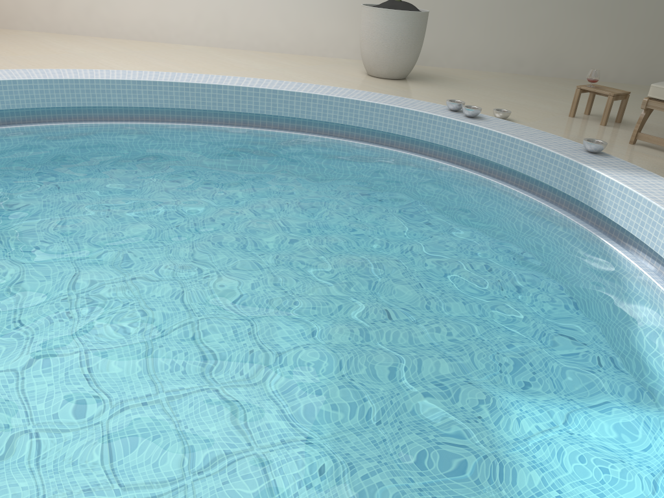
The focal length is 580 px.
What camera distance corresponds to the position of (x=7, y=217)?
2.80m

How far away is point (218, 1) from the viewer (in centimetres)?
635

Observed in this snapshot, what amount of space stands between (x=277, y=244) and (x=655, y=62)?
6.02 metres

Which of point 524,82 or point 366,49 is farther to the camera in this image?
point 524,82

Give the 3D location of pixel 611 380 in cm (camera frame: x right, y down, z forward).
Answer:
(100, 47, 206)

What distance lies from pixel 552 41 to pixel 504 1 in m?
0.74

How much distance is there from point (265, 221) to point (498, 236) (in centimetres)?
126

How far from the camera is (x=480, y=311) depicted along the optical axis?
7.87 feet

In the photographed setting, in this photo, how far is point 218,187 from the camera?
3.40 meters

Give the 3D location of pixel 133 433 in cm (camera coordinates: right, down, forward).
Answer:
(-57, 53, 164)

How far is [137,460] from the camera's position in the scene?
5.11ft

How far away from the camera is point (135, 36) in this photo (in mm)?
6500

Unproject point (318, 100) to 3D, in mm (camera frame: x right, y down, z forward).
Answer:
(-102, -1145, 4423)

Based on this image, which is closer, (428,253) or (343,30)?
(428,253)

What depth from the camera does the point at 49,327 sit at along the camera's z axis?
6.73ft

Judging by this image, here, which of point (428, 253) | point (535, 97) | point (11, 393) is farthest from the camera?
point (535, 97)

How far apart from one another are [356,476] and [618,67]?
671cm

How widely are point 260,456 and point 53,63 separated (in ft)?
15.0

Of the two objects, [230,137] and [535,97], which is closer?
[230,137]

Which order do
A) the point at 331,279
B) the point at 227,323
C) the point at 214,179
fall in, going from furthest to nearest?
the point at 214,179, the point at 331,279, the point at 227,323

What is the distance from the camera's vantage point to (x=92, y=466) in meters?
1.53

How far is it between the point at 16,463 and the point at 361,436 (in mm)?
938

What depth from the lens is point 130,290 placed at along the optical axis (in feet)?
7.58
